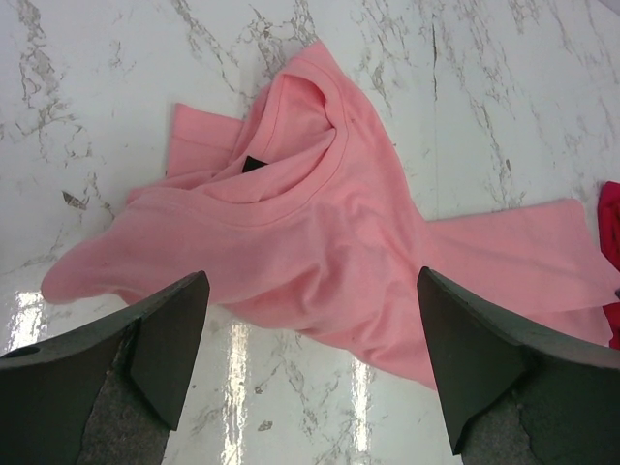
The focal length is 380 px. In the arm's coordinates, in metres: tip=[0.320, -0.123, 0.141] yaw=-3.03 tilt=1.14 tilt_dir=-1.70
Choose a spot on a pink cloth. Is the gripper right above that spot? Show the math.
Pink cloth: pixel (313, 242)
Going straight down, the gripper lands at: (247, 291)
Error right in the picture ≈ 0.051 m
Error up in the picture ≈ 0.036 m
Picture right, in the arm's axes = (cos(yaw), sin(yaw)) = (cos(-3.03), sin(-3.03)) = (-0.994, -0.111)
Picture up, in the arm's axes = (-sin(yaw), cos(yaw)) = (0.111, -0.994)
Move = error right · picture right + error up · picture up = 0.051 · (-0.994, -0.111) + 0.036 · (0.111, -0.994) = (-0.047, -0.041) m
Target = tip + move = (0.320, -0.123) + (-0.047, -0.041) = (0.273, -0.164) m
Distance to move = √((-0.047)² + (-0.041)²) = 0.062 m
Lined up (within 0.02 m)? 0.062 ≥ 0.02, so no
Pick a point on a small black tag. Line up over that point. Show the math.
Small black tag: pixel (253, 164)
Going straight down, the gripper lands at: (247, 291)
Error right in the picture ≈ 0.010 m
Error up in the picture ≈ 0.088 m
Picture right, in the arm's axes = (cos(yaw), sin(yaw)) = (cos(-3.03), sin(-3.03)) = (-0.994, -0.111)
Picture up, in the arm's axes = (-sin(yaw), cos(yaw)) = (0.111, -0.994)
Move = error right · picture right + error up · picture up = 0.010 · (-0.994, -0.111) + 0.088 · (0.111, -0.994) = (0.000, -0.089) m
Target = tip + move = (0.320, -0.123) + (0.000, -0.089) = (0.320, -0.212) m
Distance to move = √(0.000² + (-0.089)²) = 0.089 m
Lined up before the move (within 0.02 m)? 0.089 ≥ 0.02, so no
